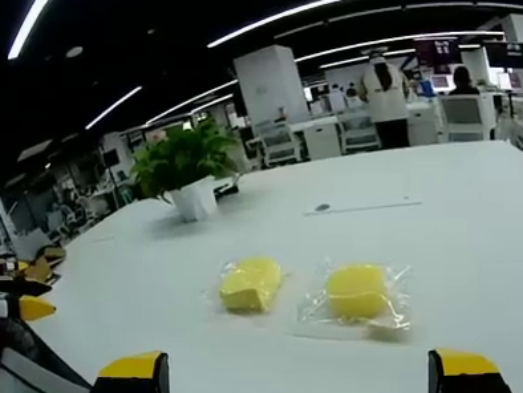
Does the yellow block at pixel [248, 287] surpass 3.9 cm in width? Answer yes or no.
yes
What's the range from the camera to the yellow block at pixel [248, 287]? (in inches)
approx. 15.8 in
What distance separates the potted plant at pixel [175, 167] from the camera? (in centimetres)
approx. 80.9 cm
